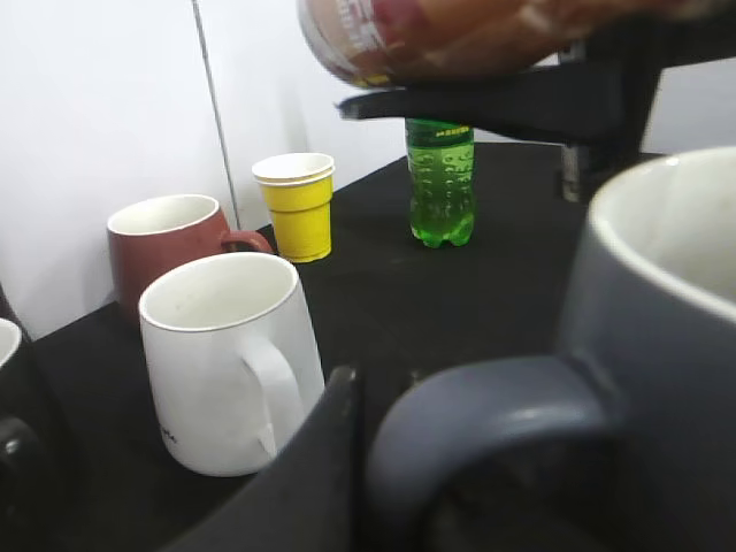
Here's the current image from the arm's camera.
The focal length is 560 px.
Point to the brown-red mug, then give the depth in mm. It may not be in the frame, in which case answer "null".
(167, 236), 378 mm
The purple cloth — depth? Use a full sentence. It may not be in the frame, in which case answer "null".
null
Can you estimate how far the point at (100, 380) is from the point at (531, 253)? Use a full sentence.
As the crow flies, the point at (531, 253) to the point at (100, 380) is 338 mm.
The point at (160, 85) is less than 300 mm from camera, true?
Nope
Say whether the yellow paper cup is located less than 190 mm from the camera that shot this. It may not be in the frame, in which case answer "null".
Nope
